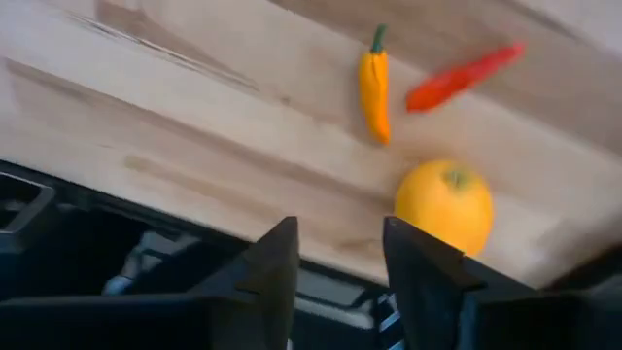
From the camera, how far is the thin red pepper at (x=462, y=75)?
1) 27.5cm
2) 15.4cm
2

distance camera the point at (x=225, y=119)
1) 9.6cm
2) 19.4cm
2

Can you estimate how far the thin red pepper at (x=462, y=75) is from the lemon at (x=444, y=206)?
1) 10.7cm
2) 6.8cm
2

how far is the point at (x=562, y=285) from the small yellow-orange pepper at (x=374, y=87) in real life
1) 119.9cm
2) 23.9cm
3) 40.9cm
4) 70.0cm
2

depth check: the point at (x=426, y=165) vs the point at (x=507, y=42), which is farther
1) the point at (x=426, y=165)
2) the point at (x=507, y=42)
1

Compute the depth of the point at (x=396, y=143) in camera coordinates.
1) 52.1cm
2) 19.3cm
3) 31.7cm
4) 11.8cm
2

